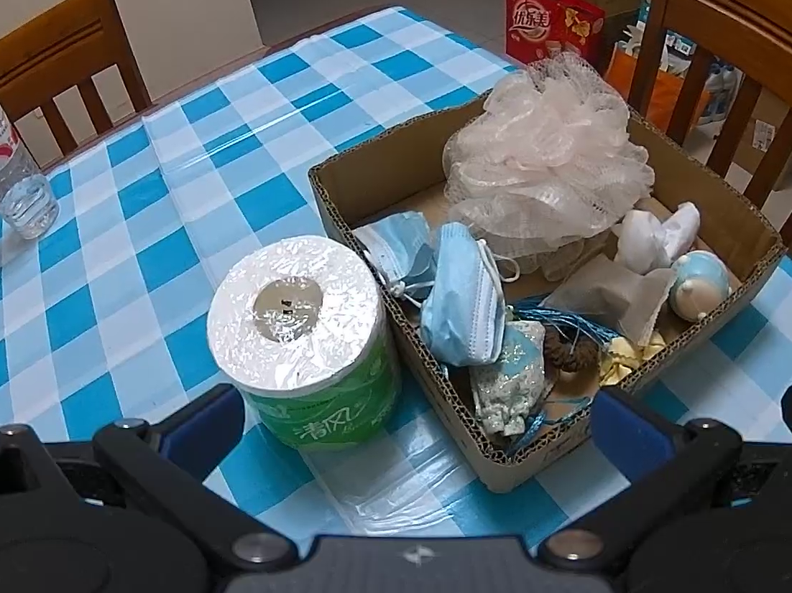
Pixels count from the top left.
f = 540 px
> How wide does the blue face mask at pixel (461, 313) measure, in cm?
4.3 centimeters
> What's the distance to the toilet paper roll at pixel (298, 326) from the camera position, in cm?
27.6 centimeters
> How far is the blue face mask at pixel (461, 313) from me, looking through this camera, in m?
0.303 meters
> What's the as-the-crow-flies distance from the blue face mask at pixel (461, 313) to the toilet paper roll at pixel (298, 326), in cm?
9.2 centimeters
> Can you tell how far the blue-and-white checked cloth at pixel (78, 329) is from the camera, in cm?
41.3 centimeters
